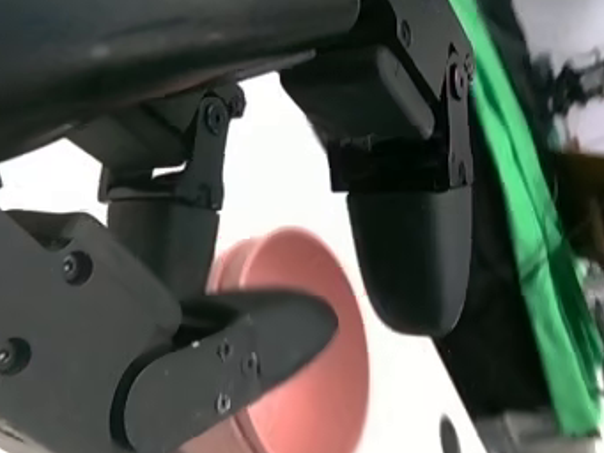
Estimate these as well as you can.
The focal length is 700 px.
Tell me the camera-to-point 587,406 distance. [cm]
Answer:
Approximately 111.7 centimetres.
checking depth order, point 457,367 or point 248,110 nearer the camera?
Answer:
Point 248,110.
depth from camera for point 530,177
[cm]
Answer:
Approximately 109.5 centimetres.
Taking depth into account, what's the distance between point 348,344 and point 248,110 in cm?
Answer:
Approximately 20.3 centimetres.
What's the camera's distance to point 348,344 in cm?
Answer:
Approximately 37.5 centimetres.
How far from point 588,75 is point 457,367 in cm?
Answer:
Approximately 80.3 centimetres.
